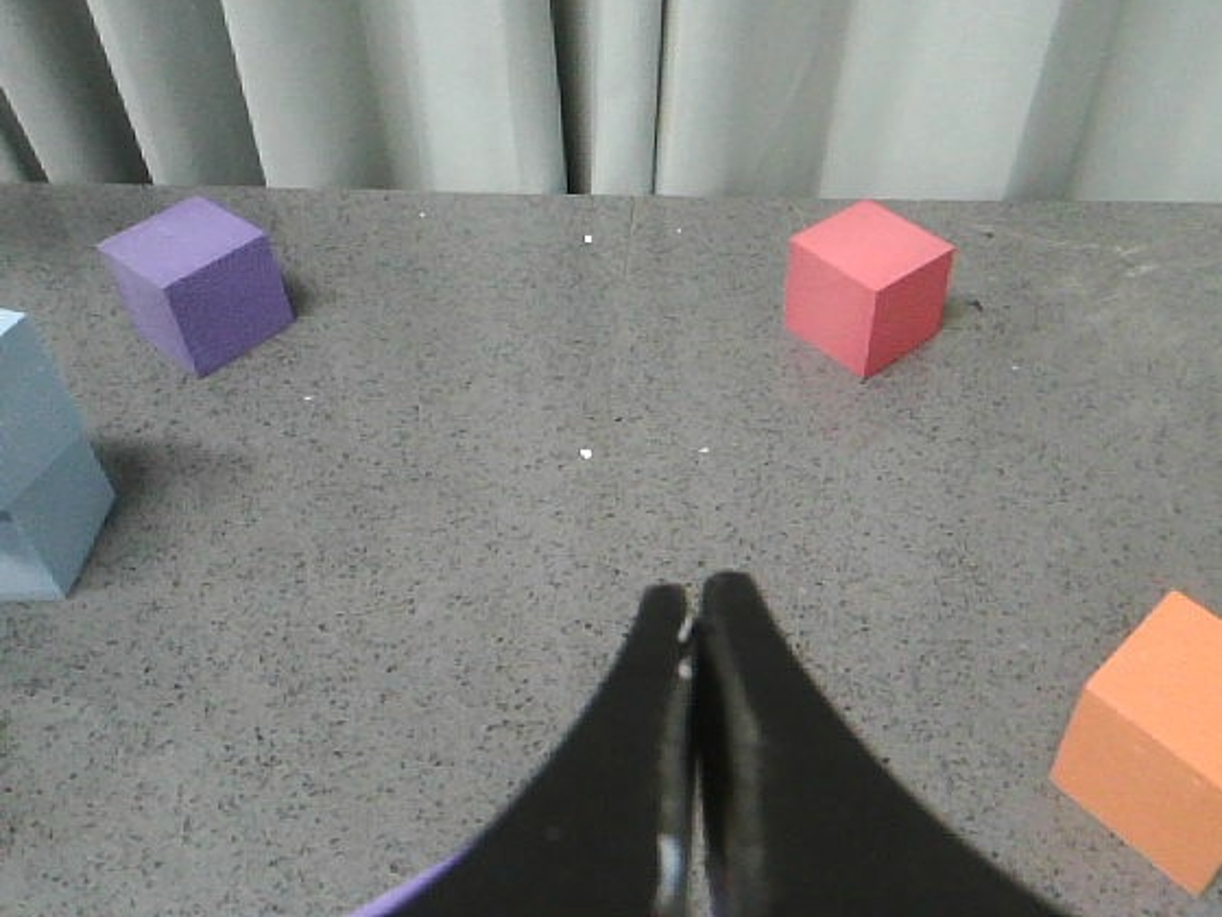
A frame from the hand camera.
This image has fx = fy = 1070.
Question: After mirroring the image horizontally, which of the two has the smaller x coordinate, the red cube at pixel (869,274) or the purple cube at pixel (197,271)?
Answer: the red cube

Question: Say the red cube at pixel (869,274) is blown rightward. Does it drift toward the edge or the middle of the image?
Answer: the edge

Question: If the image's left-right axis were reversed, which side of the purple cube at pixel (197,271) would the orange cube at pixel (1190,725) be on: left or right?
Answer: left

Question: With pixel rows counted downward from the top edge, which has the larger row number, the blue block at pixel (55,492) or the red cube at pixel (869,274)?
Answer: the blue block

